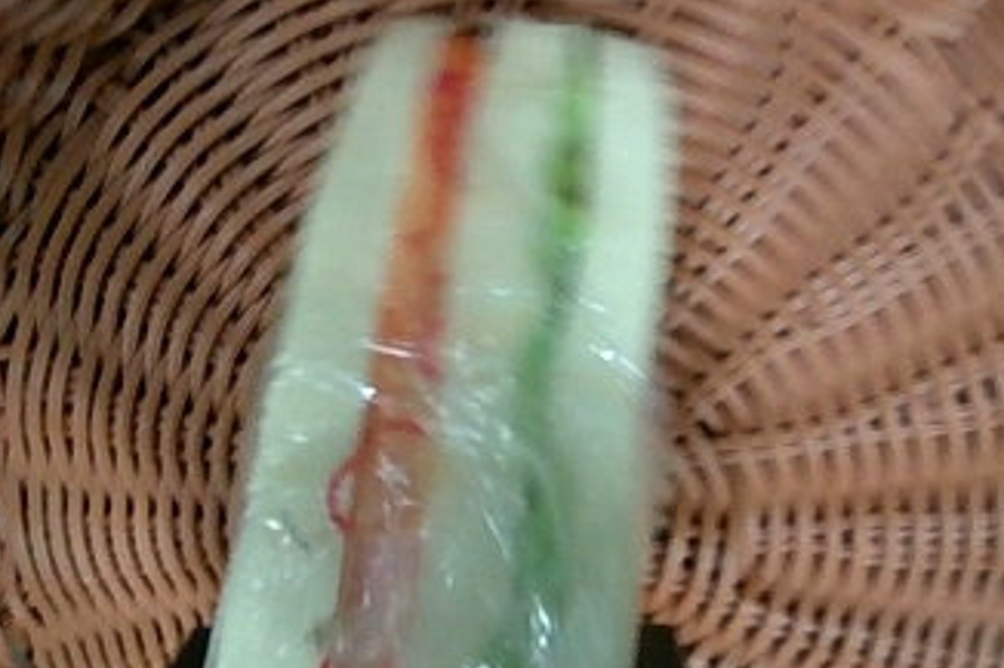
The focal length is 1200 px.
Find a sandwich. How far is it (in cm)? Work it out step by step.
Position in the image: (472, 340)
Opposite edges: (245, 459), (655, 507)
Size in pixels = sqrt((655 - 245)^2 + (507 - 459)^2) = 413 px
Actual size ≈ 5.2 cm
Depth = focal length * actual size / size in pixels = 1200 * 5.2 / 413 = 15.1 cm
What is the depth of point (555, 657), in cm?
13.6
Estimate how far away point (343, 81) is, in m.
0.207
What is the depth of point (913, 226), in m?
0.200
